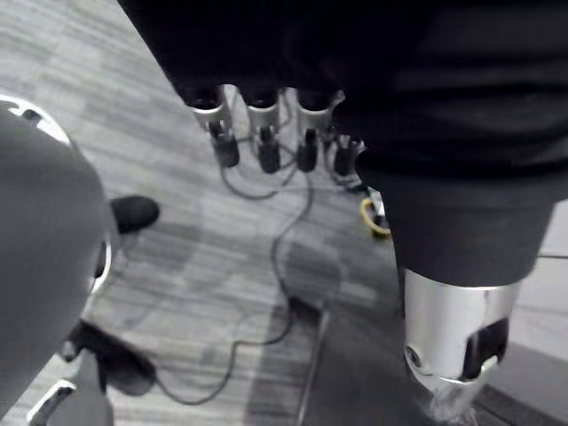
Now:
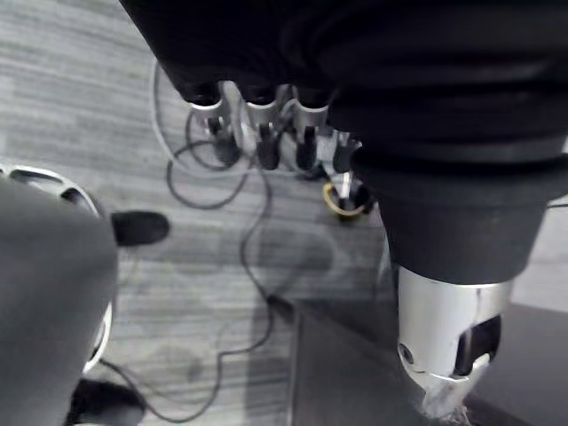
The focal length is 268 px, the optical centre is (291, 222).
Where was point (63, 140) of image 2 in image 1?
[136, 115]
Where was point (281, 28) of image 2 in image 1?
on the gripper
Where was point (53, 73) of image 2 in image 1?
[139, 53]
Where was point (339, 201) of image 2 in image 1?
[375, 217]
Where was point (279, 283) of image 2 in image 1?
[303, 286]
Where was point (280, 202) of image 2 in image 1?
[318, 208]
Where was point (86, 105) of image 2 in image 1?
[162, 87]
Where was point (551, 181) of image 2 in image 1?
on the gripper
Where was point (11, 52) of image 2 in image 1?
[106, 28]
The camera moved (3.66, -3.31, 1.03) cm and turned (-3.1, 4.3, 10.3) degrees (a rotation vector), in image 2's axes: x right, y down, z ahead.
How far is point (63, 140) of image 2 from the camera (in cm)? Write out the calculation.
In image 1: (136, 115)
Lens distortion: small
Without the rotation = (136, 115) rotated by (3.1, -4.3, -10.3) degrees = (85, 126)
Parallax in x = 85 - 63 = 22 px
Pixels from centre = 85 - 291 = -206 px
Depth = (focal length * move right - pixels from centre * move ahead) / parallax = (268 * 3.66 - (-206) * 1.03) / 22 = (980.88 - (-212.18)) / 22 = 1193.06 / 22 = 54.2 cm
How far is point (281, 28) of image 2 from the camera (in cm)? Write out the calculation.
In image 1: it moves with the camera, so can't triangulate
Depth by eye: about 5.7 cm
